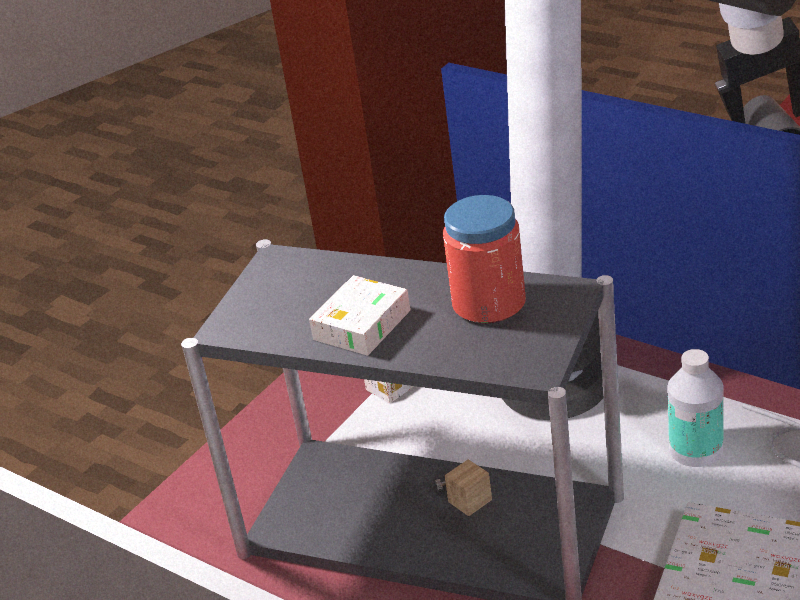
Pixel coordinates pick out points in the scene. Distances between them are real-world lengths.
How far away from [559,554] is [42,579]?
1.937 ft

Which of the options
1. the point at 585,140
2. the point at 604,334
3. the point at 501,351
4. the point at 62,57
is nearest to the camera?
the point at 501,351

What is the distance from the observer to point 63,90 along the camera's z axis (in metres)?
4.294

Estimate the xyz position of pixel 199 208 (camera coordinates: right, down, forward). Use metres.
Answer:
(-0.495, -0.226, 3.676)

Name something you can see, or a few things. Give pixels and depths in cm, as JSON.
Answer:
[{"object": "box", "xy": [360, 315], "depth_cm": 150.3}, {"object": "jar", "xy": [484, 259], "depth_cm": 146.0}]

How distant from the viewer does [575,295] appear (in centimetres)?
153.3

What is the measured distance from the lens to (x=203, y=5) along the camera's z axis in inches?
174.90

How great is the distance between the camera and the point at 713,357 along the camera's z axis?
214.4 cm

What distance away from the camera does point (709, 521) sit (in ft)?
5.371

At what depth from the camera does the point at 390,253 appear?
291.3 cm

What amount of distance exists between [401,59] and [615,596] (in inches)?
55.68

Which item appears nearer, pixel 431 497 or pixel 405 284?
pixel 405 284

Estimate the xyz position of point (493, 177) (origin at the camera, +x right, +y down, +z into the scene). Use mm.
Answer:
(138, -181, 2205)

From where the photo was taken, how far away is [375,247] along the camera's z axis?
290.4 centimetres

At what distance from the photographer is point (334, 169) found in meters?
2.849

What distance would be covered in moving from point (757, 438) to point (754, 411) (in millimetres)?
47

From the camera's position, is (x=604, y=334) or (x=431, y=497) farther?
(x=431, y=497)

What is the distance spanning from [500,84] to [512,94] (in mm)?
440
